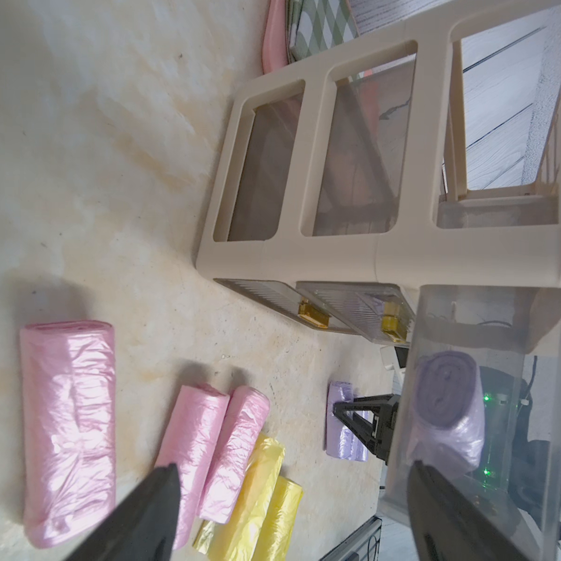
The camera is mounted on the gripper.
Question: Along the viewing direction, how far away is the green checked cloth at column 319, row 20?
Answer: 13.9 inches.

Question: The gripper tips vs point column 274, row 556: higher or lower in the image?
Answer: Higher.

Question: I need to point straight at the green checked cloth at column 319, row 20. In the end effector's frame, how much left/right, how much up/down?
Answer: 1.6 inches to the right / 7.4 inches up.

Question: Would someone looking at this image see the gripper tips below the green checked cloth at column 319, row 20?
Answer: Yes.

